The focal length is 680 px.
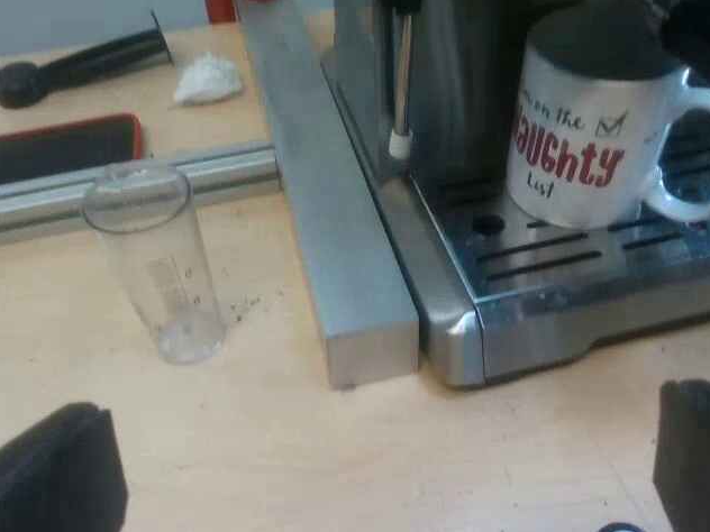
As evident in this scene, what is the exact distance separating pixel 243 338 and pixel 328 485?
0.109 metres

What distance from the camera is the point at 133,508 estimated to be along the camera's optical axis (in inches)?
13.33

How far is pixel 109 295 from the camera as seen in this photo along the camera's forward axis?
0.438 meters

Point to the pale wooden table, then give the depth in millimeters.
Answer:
[276, 447], 357 millimeters

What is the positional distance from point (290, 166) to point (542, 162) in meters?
0.164

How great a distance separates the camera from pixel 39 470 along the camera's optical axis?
0.098m

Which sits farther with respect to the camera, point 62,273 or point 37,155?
point 37,155

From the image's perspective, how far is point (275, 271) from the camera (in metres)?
0.445

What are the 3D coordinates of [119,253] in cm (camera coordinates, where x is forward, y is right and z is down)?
(32.6, -11.1, -0.6)

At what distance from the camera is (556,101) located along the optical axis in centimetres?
33.0

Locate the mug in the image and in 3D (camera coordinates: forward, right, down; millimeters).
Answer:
(581,144), at (336, 111, -60)

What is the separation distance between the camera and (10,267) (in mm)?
460

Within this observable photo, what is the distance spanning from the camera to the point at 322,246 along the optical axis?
0.391 metres

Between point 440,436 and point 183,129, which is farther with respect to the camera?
point 183,129

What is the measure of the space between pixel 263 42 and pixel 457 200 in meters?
0.250

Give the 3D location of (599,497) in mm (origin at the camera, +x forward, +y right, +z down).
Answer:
(329, 119, 113)

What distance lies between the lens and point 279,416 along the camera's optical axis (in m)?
0.369

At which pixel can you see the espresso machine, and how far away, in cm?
(447, 99), 38.8 cm

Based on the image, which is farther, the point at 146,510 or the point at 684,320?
the point at 684,320

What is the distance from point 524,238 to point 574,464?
121mm
